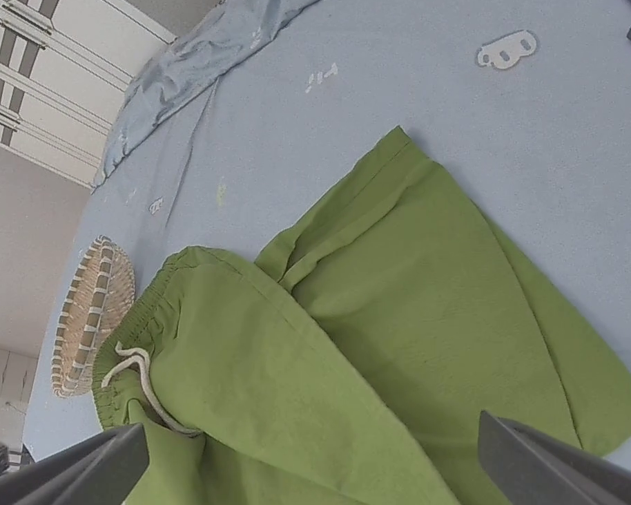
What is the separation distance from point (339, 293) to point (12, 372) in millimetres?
3379

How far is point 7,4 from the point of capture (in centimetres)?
93.5

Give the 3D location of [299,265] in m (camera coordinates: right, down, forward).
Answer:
(-0.014, 0.011, 0.300)

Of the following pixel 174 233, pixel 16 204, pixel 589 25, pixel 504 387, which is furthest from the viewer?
pixel 16 204

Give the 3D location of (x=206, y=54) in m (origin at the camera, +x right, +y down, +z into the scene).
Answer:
(-0.233, -0.425, 0.688)

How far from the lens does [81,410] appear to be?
0.565 m

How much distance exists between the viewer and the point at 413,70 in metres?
0.313

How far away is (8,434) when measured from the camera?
2.209 meters

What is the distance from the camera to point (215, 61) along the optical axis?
67.8 cm

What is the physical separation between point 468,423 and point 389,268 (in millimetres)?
112

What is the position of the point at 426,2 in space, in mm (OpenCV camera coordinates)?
(124, -275, 338)

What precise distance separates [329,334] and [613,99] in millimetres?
253

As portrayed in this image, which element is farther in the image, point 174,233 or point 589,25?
point 174,233

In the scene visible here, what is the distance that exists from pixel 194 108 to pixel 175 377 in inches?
24.11

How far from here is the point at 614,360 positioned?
5.38 inches

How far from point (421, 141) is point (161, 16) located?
134.1 centimetres

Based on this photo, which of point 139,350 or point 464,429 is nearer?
point 464,429

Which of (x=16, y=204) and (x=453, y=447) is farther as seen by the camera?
(x=16, y=204)

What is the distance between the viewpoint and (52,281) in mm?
2481

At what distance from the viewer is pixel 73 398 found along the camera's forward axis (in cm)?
61.6

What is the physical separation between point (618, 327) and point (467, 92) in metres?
0.205

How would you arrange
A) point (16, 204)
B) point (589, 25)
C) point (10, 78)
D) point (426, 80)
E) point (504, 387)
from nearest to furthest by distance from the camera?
point (504, 387), point (589, 25), point (426, 80), point (10, 78), point (16, 204)

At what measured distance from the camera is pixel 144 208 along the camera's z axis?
2.228 ft
